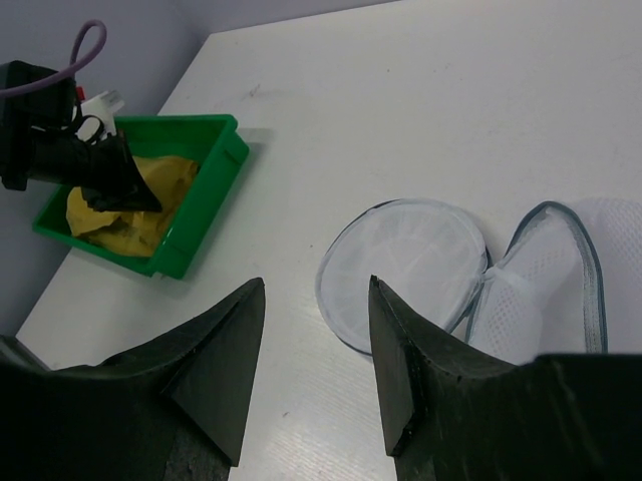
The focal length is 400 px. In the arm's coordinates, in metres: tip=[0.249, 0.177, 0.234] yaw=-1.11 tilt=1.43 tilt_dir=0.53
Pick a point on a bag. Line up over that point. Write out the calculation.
Bag: pixel (406, 256)
Going straight down, the gripper lands at: (452, 388)
Offset right in the picture ≈ -0.025 m
Offset up in the picture ≈ 0.127 m
Picture right, in the arm's axes = (cos(yaw), sin(yaw)) = (cos(-1.11), sin(-1.11)) = (0.445, -0.896)
Picture up, in the arm's axes = (-sin(yaw), cos(yaw)) = (0.896, 0.445)
Move = offset right × picture right + offset up × picture up = -0.025 × (0.445, -0.896) + 0.127 × (0.896, 0.445) = (0.103, 0.079) m
Goal = tip + move = (0.249, 0.177) + (0.103, 0.079) = (0.352, 0.256) m
Distance to move = √(0.103² + 0.079²) = 0.130 m
Already lined up (within 0.02 m)? 0.130 ≥ 0.02, so no
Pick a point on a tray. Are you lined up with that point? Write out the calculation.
Tray: pixel (206, 195)
Going straight down, the gripper lands at: (452, 388)
Offset right in the picture ≈ -0.278 m
Offset up in the picture ≈ 0.262 m
Picture right, in the arm's axes = (cos(yaw), sin(yaw)) = (cos(-1.11), sin(-1.11)) = (0.445, -0.896)
Picture up, in the arm's axes = (-sin(yaw), cos(yaw)) = (0.896, 0.445)
Move = offset right × picture right + offset up × picture up = -0.278 × (0.445, -0.896) + 0.262 × (0.896, 0.445) = (0.111, 0.366) m
Goal = tip + move = (0.249, 0.177) + (0.111, 0.366) = (0.360, 0.543) m
Distance to move = √(0.111² + 0.366²) = 0.382 m
Lined up (within 0.02 m)? 0.382 ≥ 0.02, so no
